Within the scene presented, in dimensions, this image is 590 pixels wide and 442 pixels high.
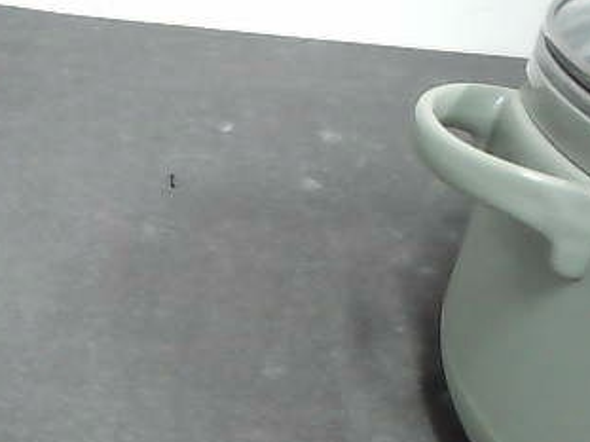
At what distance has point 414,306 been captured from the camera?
0.392 metres

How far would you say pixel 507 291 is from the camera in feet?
0.831

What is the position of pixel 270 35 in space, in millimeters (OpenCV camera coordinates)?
(-21, -154, 730)

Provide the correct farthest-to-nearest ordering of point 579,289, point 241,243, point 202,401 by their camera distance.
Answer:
point 241,243, point 202,401, point 579,289

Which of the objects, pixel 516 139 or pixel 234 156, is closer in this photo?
pixel 516 139

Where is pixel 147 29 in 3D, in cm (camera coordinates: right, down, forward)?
(-11.9, -15.3, 70.0)

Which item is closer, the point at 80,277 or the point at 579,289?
the point at 579,289

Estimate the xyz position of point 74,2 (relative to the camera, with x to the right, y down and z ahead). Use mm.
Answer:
(-179, -176, 707)

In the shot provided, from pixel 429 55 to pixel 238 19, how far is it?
160 mm

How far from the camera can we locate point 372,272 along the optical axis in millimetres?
413

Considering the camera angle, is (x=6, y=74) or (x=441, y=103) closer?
(x=441, y=103)

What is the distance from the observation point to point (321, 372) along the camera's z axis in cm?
33.9

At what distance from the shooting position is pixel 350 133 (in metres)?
0.562

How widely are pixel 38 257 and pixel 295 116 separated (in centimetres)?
23.9

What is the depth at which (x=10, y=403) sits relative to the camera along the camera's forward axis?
300mm

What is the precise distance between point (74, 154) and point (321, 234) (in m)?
0.152

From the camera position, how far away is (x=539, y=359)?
238mm

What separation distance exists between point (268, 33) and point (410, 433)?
483mm

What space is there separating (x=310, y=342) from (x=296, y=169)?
168 mm

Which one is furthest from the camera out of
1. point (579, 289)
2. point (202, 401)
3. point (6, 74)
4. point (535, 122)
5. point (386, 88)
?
point (386, 88)

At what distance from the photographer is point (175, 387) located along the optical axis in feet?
1.050

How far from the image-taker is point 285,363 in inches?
13.48

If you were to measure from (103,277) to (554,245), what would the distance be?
219mm
